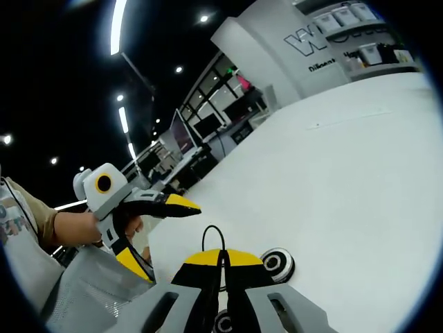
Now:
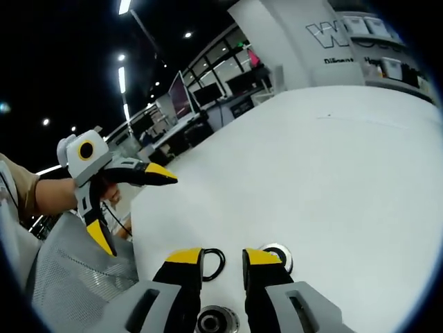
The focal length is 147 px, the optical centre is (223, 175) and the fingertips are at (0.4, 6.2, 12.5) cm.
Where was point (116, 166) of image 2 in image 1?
[136, 198]
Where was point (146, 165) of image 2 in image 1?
[166, 197]
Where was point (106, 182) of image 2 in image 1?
[127, 215]
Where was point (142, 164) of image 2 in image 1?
[162, 196]
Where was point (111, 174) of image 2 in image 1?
[132, 207]
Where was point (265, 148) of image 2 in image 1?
[264, 168]
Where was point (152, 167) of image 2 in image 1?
[173, 198]
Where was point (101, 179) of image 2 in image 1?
[122, 212]
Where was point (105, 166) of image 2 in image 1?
[125, 199]
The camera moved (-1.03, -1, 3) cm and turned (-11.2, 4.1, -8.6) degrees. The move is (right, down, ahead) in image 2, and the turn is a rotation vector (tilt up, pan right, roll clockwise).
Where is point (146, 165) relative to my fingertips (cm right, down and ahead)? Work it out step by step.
Match in image 1: (166, 197)
Lens distortion: small
Corrected for the turn = (166, 197) rotated by (11.2, -4.1, 8.6) degrees = (153, 159)
Disparity in x = 153 − 146 = 7 px, too small to triangulate
Estimated depth ≈ 18.8 cm
Right of the camera ≈ -11.0 cm
Down from the camera ≈ -1.4 cm
From the fingertips = (right, down, depth) − fingertips = (-11.0, -1.4, 18.8) − (0.4, 6.2, 12.5) = (-11.4, -7.6, 6.3) cm
Between the fingers? no
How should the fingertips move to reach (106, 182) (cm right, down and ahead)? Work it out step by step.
Match in image 1: (127, 215)
Lens distortion: too large to triangulate
Estimated depth ≈ 19.2 cm
Right of the camera ≈ -20.1 cm
Down from the camera ≈ 1.2 cm
From the fingertips = (right, down, depth) − fingertips = (-20.1, 1.2, 19.2) − (0.4, 6.2, 12.5) = (-20.5, -5.0, 6.7) cm
Between the fingers? no
